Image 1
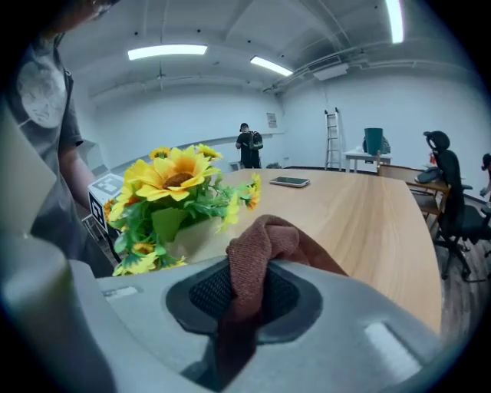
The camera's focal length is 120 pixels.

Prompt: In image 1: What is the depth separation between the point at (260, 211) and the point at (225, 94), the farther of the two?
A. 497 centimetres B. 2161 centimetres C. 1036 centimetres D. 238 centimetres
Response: D.

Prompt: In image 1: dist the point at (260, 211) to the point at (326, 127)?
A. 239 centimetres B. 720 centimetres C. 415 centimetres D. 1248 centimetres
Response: C.

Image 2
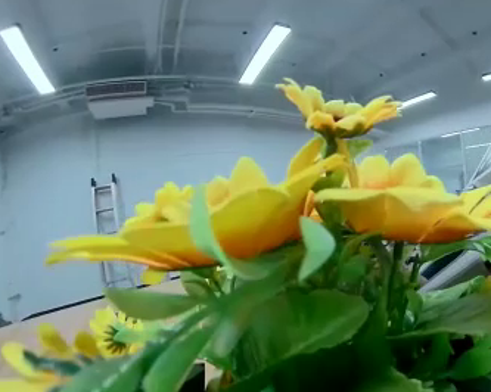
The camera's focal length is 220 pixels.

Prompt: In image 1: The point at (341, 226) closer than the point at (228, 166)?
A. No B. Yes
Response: B.

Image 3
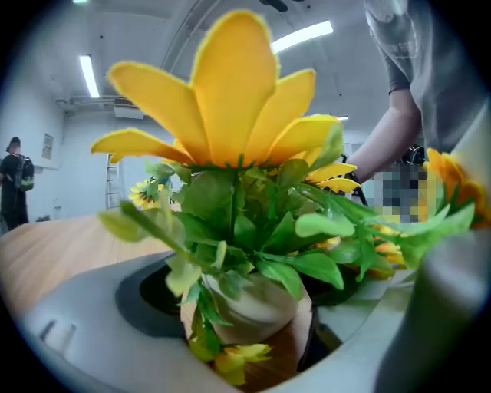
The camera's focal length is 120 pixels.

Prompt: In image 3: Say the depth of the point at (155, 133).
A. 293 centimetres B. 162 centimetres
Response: A.

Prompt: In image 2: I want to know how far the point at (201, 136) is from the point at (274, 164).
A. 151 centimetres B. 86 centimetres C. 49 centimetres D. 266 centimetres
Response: A.

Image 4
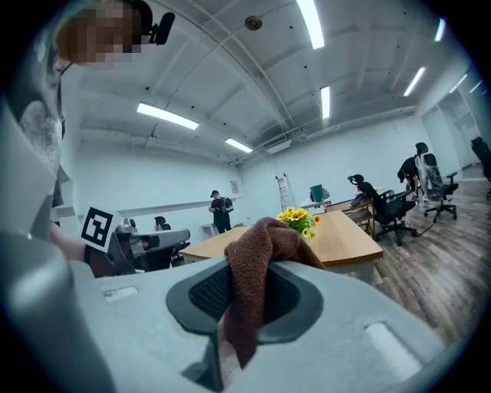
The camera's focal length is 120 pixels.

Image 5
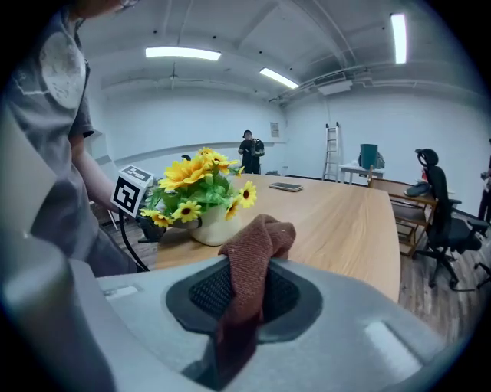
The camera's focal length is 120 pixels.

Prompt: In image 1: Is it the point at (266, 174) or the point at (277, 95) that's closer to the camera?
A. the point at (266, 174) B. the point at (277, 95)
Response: A.

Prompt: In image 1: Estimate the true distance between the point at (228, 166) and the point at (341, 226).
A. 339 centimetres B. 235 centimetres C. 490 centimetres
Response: A.

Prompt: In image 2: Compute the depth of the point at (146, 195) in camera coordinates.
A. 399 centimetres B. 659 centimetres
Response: A.

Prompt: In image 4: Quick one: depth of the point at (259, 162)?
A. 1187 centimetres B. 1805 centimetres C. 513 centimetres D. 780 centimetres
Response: C.

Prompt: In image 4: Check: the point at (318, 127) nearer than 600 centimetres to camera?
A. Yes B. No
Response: A.

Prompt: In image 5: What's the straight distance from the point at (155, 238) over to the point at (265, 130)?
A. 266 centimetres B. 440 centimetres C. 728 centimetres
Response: B.

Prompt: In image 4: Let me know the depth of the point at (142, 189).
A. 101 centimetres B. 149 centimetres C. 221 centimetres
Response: C.

